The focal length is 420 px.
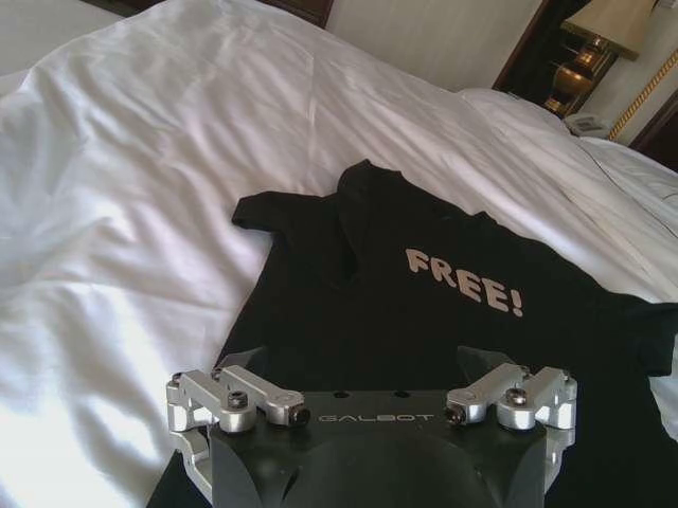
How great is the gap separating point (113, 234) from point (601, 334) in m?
0.604

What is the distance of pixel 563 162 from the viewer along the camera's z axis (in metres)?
1.151

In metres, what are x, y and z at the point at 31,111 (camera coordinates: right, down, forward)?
(-0.335, -0.160, 0.451)

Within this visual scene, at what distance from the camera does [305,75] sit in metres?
0.951

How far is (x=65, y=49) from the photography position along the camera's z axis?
643mm

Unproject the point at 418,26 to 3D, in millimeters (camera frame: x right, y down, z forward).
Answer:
(616, -1813, 3251)

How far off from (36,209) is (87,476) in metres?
0.262

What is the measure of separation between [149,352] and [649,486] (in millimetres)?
466

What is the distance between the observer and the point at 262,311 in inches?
13.80

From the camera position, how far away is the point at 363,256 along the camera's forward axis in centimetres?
47.1

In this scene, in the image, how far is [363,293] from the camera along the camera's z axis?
0.430m

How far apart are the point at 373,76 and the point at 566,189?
2.015ft

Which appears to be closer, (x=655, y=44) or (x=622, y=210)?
(x=622, y=210)

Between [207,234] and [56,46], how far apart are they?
0.949 metres

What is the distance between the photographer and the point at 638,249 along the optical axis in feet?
2.768

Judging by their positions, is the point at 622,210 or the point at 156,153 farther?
the point at 622,210

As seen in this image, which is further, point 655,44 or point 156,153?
point 655,44

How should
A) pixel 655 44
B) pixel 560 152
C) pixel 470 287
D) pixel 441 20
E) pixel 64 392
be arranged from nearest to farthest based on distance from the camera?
pixel 64 392, pixel 470 287, pixel 560 152, pixel 655 44, pixel 441 20

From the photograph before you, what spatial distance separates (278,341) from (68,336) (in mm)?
148

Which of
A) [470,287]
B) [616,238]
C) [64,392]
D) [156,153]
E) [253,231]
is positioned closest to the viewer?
[64,392]

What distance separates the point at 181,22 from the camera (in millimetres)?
967

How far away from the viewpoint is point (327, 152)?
2.211 feet

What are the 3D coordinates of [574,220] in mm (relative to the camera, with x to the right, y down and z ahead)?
(508, -82, 901)
